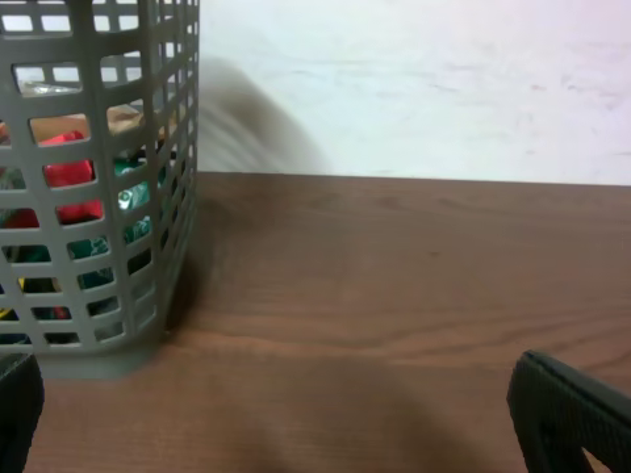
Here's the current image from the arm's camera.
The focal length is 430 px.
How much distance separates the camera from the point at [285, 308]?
373 millimetres
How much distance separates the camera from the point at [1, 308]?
233 millimetres
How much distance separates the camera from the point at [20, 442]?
84 millimetres
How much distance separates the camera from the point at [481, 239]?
490 millimetres
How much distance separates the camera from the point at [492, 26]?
525 millimetres
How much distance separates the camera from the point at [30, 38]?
159 millimetres
